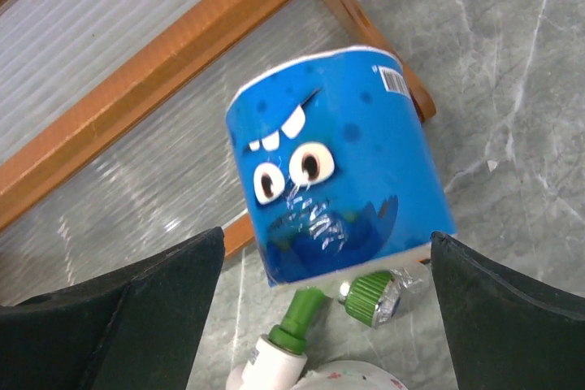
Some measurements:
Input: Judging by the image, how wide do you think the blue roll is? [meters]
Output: Roughly 0.093m.
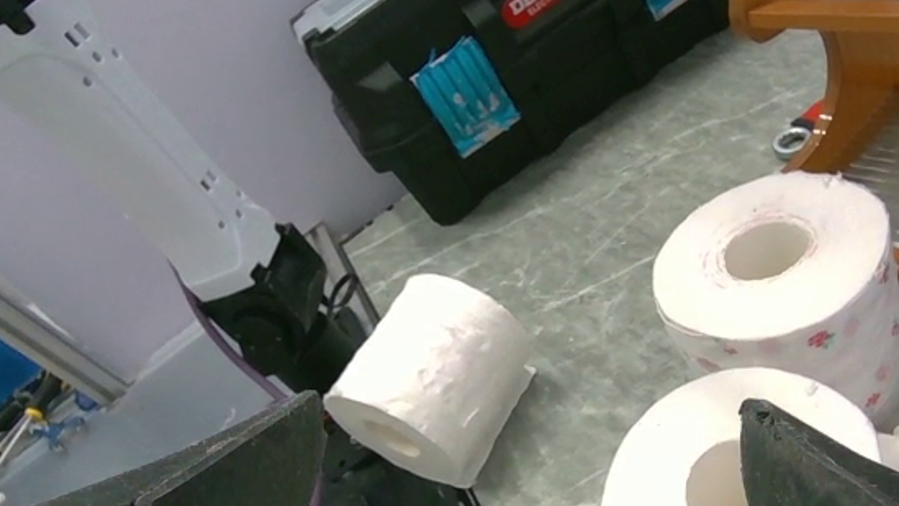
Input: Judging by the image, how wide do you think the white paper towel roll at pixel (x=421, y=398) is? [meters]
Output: Roughly 0.104m.
